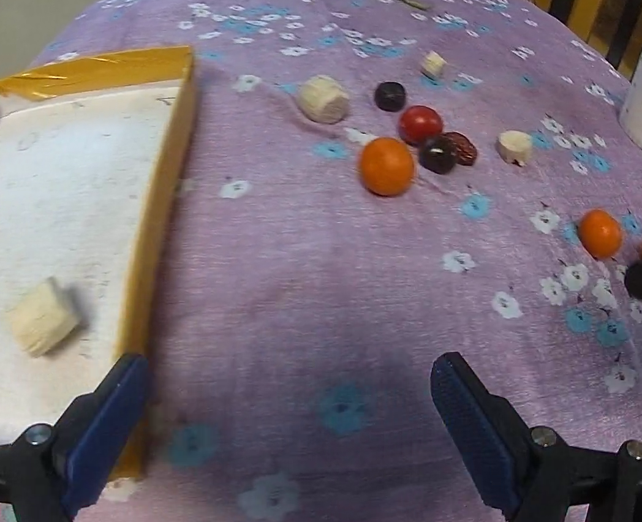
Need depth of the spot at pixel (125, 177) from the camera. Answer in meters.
0.227 m
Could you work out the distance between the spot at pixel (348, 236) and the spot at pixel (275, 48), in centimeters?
24.8 cm
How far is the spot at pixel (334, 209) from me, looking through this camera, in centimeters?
22.2 cm
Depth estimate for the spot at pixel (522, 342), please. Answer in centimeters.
18.1 cm
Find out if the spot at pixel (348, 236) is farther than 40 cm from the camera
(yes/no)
no
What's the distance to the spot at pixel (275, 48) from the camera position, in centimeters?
34.0 cm
